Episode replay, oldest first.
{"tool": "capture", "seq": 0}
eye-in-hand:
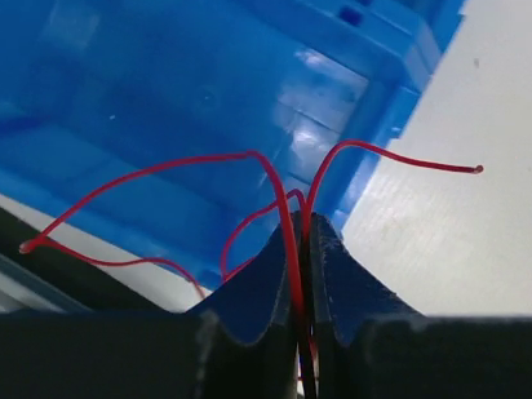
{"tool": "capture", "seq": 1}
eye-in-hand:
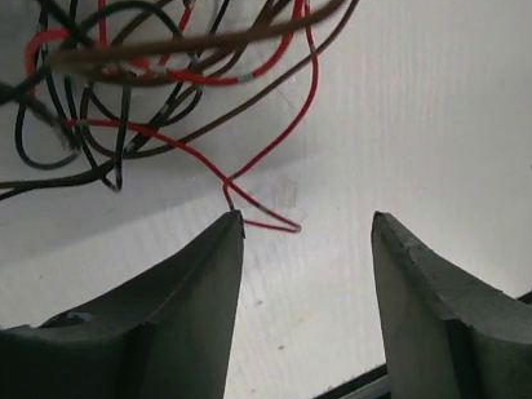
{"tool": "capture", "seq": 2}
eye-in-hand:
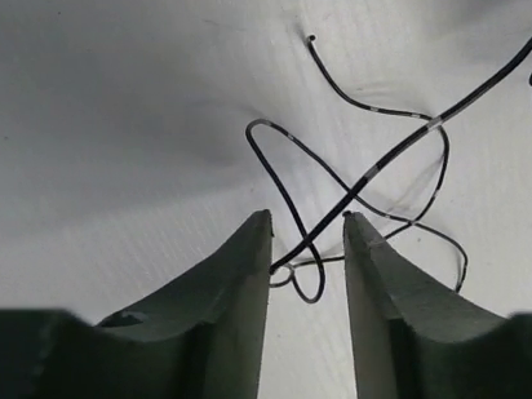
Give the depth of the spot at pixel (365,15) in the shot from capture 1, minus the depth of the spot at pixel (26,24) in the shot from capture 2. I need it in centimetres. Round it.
3 centimeters
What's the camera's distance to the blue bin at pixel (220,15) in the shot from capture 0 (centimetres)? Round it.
32 centimeters
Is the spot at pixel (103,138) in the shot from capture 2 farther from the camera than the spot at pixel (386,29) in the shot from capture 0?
No
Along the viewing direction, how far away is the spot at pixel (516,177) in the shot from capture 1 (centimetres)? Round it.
22 centimeters
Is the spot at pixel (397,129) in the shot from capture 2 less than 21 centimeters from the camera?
Yes
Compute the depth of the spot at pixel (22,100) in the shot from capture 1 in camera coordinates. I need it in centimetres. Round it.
13 centimeters
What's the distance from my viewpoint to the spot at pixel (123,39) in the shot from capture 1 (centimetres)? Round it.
13 centimeters
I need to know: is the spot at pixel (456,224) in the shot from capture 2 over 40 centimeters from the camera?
No
